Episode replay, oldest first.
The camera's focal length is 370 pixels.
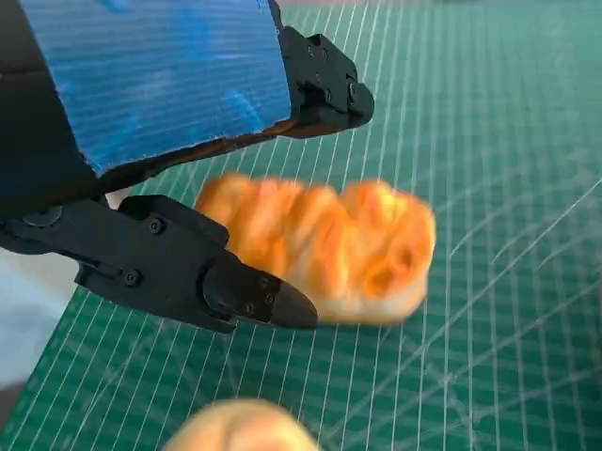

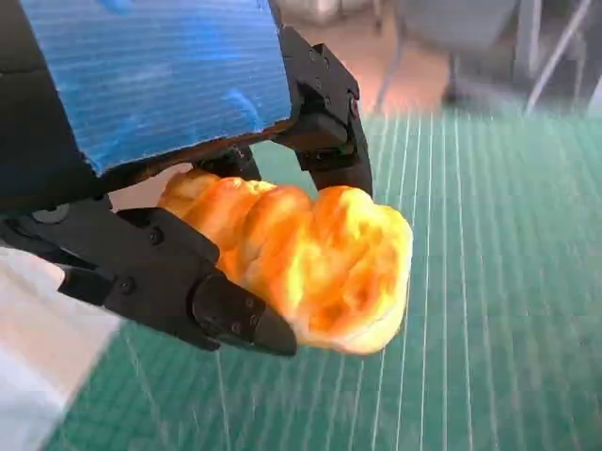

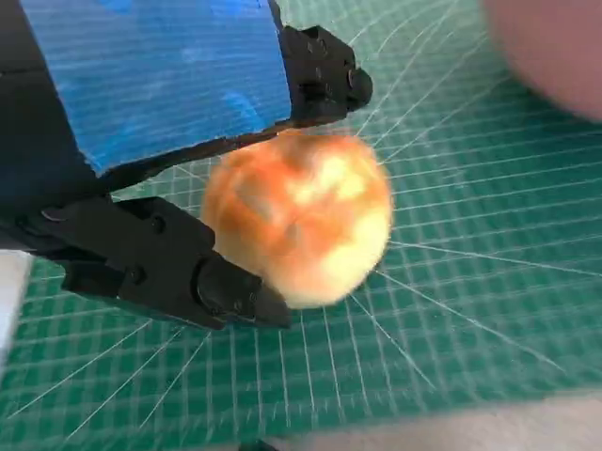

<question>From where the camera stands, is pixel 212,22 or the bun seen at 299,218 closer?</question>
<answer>pixel 212,22</answer>
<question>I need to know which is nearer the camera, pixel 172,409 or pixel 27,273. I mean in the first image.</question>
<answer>pixel 172,409</answer>
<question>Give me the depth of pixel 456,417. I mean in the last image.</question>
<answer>0.127 metres</answer>
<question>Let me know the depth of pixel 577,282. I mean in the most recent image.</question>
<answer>0.149 metres</answer>
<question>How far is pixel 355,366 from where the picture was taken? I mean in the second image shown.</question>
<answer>0.187 metres</answer>
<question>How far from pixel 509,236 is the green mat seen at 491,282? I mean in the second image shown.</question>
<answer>0.042 metres</answer>
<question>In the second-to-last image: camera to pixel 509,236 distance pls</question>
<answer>0.235 metres</answer>
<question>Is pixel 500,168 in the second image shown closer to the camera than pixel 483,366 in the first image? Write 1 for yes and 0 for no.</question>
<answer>0</answer>
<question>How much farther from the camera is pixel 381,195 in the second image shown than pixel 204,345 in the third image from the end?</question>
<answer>0.104 metres</answer>
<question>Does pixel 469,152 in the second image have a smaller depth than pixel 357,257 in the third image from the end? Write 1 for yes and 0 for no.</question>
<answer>0</answer>
